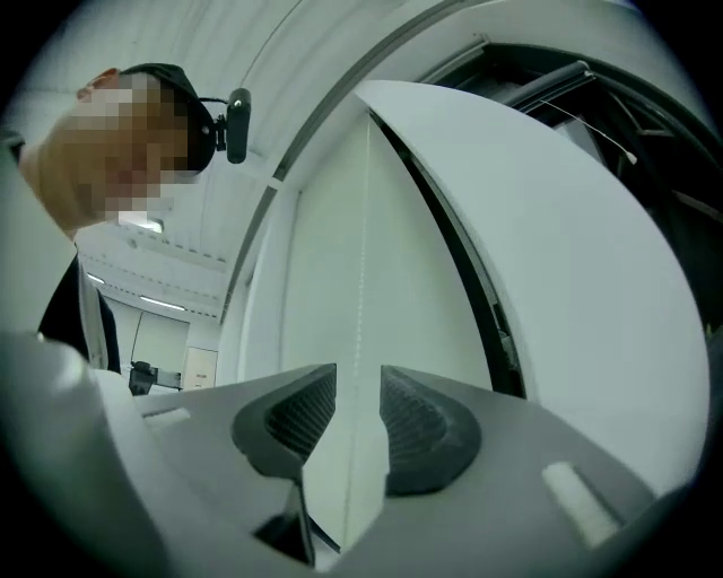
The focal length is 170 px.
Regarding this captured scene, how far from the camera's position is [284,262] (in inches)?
33.28

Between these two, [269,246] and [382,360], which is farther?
[269,246]

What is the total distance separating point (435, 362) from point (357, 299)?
19.9cm

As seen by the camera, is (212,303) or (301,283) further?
(212,303)

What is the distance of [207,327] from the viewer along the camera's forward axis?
381.2cm

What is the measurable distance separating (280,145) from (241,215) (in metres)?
0.96

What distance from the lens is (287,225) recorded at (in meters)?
0.96

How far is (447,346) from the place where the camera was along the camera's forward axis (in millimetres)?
200

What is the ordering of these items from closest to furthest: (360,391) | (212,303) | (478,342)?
(478,342), (360,391), (212,303)

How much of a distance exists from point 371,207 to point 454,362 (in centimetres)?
39.0

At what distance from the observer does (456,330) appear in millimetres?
198

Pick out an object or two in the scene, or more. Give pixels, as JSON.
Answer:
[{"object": "chain", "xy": [362, 271]}]

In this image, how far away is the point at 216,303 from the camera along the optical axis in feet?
10.77

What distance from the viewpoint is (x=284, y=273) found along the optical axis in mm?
820

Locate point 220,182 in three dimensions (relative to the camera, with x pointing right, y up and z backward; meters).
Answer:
(-1.287, 0.940, -1.166)

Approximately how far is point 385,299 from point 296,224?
34.32 inches

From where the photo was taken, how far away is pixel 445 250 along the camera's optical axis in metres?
0.24

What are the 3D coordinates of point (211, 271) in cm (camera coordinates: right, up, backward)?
(-226.4, 19.0, -210.8)
